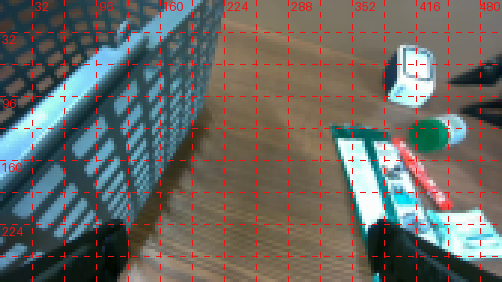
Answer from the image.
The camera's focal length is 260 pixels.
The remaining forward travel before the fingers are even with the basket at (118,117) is 9cm.
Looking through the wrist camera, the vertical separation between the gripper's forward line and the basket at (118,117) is 1cm up.
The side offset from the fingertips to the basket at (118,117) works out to 9cm left.
